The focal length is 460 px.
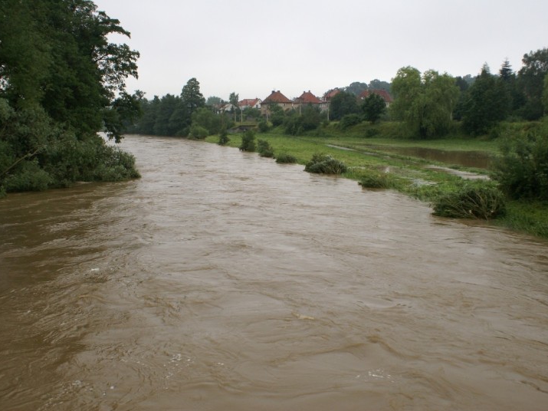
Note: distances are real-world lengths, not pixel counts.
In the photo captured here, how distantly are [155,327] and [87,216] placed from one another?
31.7 ft

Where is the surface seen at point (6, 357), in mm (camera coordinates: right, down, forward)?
(-3436, 1954, 5813)

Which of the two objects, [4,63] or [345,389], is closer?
[345,389]

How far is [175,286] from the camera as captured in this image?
8.59 meters

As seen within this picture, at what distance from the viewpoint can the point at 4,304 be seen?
7597 millimetres

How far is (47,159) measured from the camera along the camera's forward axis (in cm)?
2158

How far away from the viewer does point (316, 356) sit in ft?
19.9

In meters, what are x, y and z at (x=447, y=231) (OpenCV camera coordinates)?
(5.19, 0.79, 13.79)

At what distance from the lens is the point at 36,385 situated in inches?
205

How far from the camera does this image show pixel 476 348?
21.0ft

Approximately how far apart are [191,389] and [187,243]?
22.2ft

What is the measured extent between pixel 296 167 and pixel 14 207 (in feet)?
69.1

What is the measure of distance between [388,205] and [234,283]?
428 inches

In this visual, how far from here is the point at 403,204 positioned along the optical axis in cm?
1857

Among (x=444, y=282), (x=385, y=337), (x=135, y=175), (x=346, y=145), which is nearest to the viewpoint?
(x=385, y=337)

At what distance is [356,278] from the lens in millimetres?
9294

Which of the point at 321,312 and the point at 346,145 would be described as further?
the point at 346,145

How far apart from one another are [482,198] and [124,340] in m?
13.0

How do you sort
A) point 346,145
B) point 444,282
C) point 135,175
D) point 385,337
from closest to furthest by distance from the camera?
1. point 385,337
2. point 444,282
3. point 135,175
4. point 346,145

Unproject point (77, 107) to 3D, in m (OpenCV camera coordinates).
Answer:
(-11.52, -5.74, 26.65)

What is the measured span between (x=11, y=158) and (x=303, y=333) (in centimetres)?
1379

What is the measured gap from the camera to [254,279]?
910cm

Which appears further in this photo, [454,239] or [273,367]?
[454,239]
